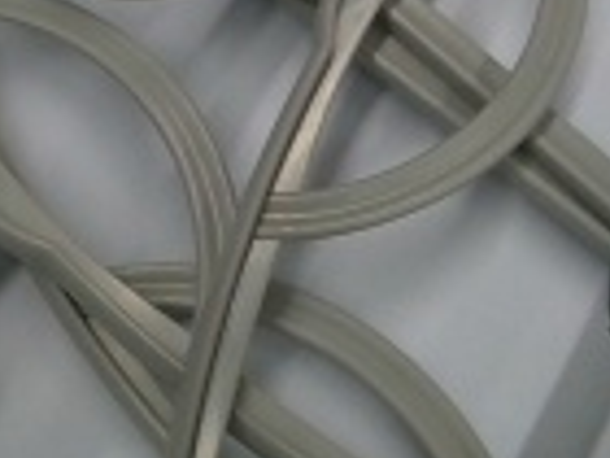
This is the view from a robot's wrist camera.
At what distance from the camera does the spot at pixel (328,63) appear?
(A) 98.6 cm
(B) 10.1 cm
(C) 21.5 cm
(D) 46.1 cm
C
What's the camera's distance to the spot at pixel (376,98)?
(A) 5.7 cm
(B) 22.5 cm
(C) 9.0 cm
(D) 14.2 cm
B
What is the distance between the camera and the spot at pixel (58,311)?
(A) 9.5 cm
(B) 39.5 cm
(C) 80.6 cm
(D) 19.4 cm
D
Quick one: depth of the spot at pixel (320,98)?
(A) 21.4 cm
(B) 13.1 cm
A
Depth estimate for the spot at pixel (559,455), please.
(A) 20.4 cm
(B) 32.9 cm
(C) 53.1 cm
A
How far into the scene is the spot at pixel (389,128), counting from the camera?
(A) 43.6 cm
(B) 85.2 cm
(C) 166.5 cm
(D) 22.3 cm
D
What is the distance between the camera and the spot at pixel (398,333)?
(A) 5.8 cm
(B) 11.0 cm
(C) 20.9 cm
C
